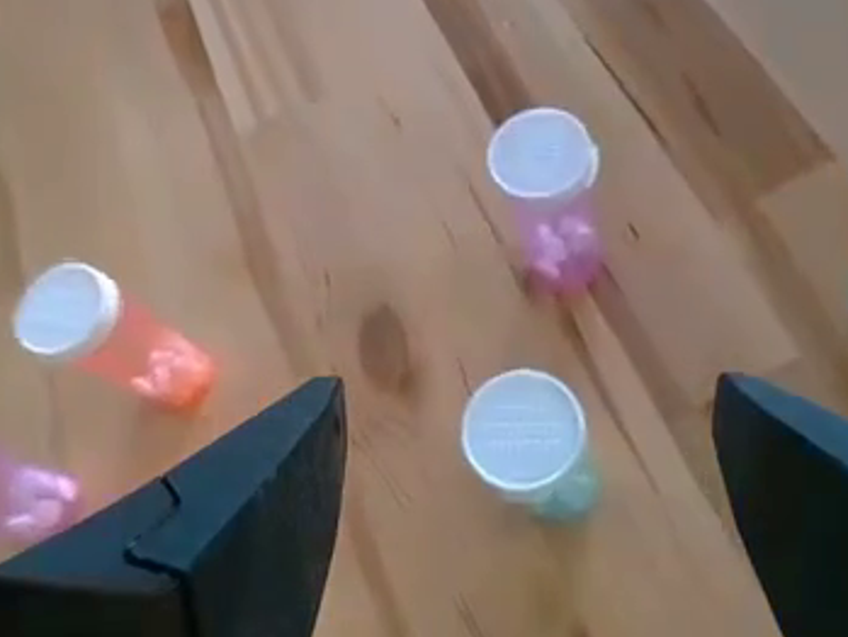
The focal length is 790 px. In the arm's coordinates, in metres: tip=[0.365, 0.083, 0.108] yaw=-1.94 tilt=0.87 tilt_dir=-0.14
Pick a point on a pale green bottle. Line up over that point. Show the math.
Pale green bottle: at (523, 436)
Spot straight below the gripper: (620, 537)
Offset right in the image ≈ -0.014 m
Offset up in the image ≈ 0.012 m
Image right, in the arm's axes = (cos(yaw), sin(yaw)) = (cos(-1.94), sin(-1.94)) = (-0.361, -0.933)
Image up, in the arm's axes = (-sin(yaw), cos(yaw)) = (0.933, -0.361)
Move = offset right × image right + offset up × image up = -0.014 × (-0.361, -0.933) + 0.012 × (0.933, -0.361) = (0.016, 0.009) m
Goal = tip + move = (0.365, 0.083) + (0.016, 0.009) = (0.381, 0.092) m
Distance to move = √(0.016² + 0.009²) = 0.018 m
Lined up before the move (within 0.02 m)? 0.018 < 0.02, so yes
